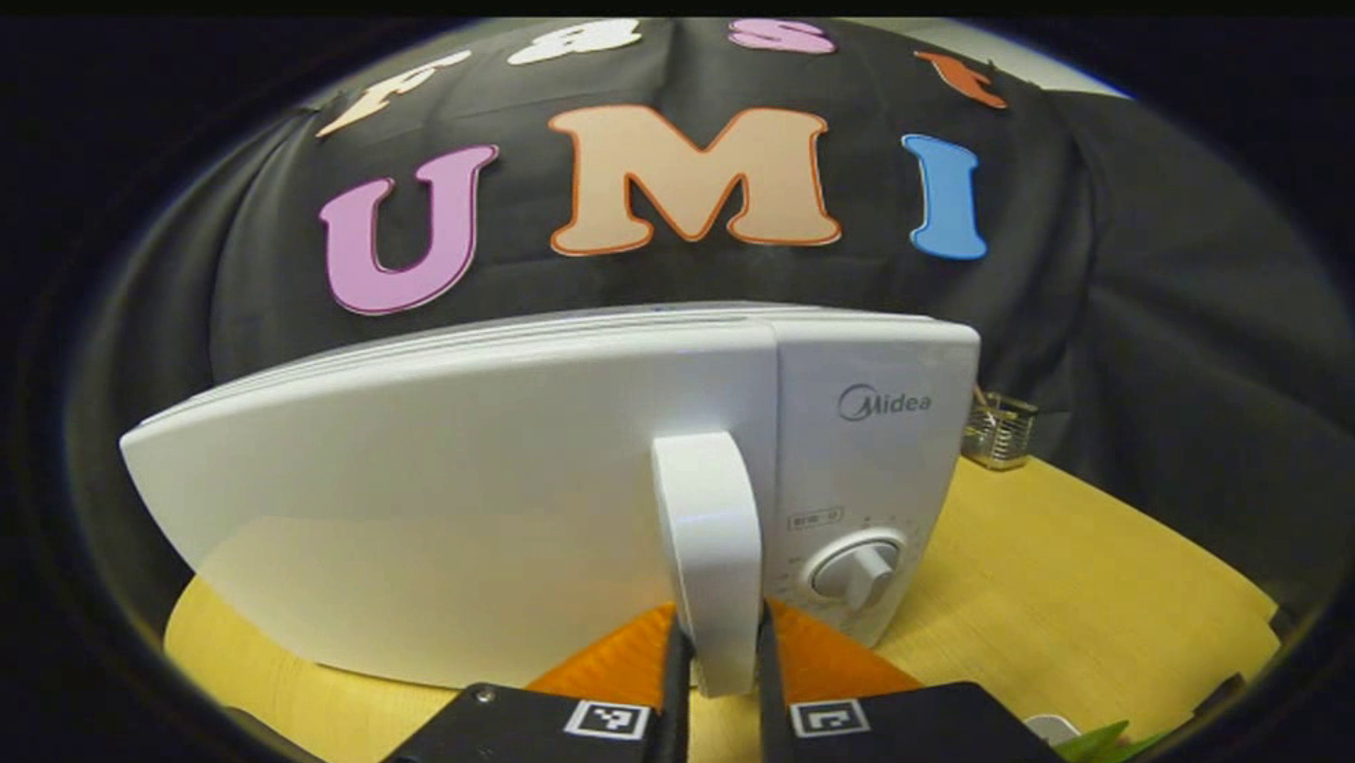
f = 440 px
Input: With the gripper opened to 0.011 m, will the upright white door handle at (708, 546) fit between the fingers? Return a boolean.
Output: False
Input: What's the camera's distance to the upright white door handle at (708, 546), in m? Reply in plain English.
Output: The camera sees the upright white door handle at (708, 546) at a depth of 0.101 m.
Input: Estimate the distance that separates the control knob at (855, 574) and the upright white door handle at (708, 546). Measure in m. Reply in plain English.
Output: From the control knob at (855, 574) to the upright white door handle at (708, 546) it is 0.084 m.
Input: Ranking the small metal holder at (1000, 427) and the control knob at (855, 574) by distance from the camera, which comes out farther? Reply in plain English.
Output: Of the small metal holder at (1000, 427) and the control knob at (855, 574), the one with the larger depth is the small metal holder.
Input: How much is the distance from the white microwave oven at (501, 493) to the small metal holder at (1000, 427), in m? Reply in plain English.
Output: A string stretched from the white microwave oven at (501, 493) to the small metal holder at (1000, 427) would measure 0.566 m.
